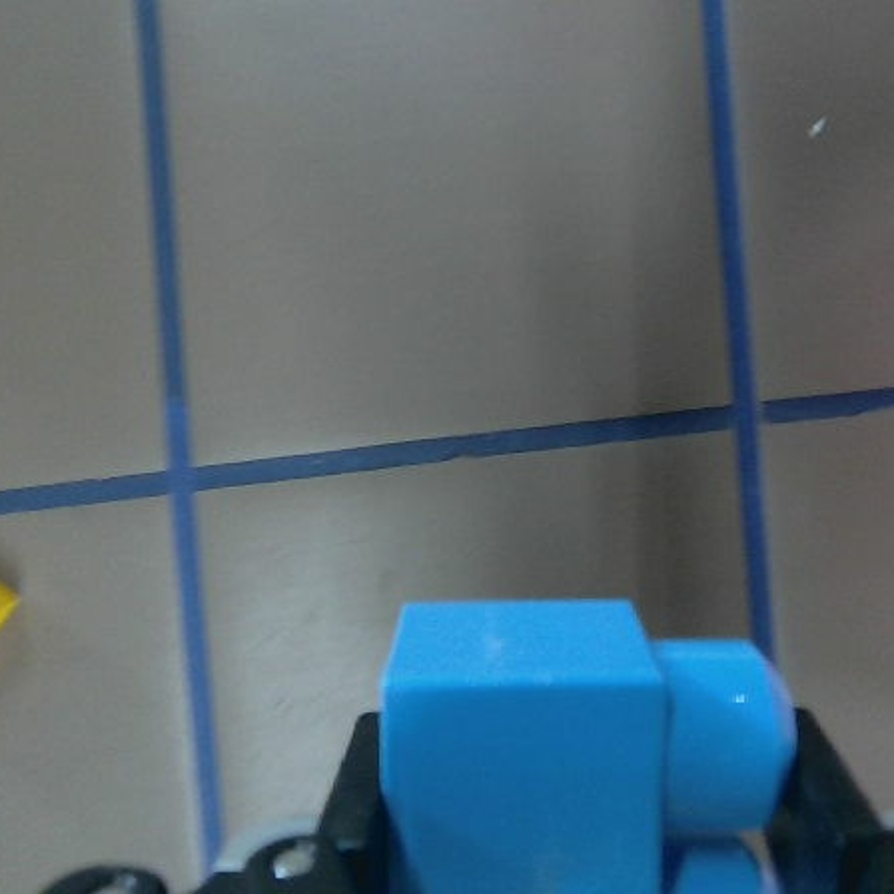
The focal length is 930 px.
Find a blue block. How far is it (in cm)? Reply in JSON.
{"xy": [523, 705], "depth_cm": 12.1}
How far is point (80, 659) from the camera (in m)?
0.399
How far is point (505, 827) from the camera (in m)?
0.123
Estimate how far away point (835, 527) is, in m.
0.400
